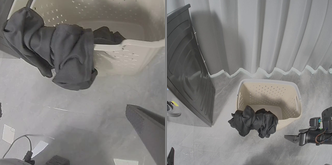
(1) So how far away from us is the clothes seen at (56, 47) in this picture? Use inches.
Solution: That's 9.7 inches.
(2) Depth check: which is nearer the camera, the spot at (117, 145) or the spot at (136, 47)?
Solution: The spot at (136, 47).
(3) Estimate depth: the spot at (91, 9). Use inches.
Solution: Close to 20.0 inches.
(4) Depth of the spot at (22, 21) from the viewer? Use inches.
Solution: That's 9.7 inches.
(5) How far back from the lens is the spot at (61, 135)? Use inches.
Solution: 23.0 inches from the camera.
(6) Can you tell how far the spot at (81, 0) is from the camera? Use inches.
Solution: Estimated at 17.9 inches.
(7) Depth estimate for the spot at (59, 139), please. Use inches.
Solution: I'd say 23.0 inches.
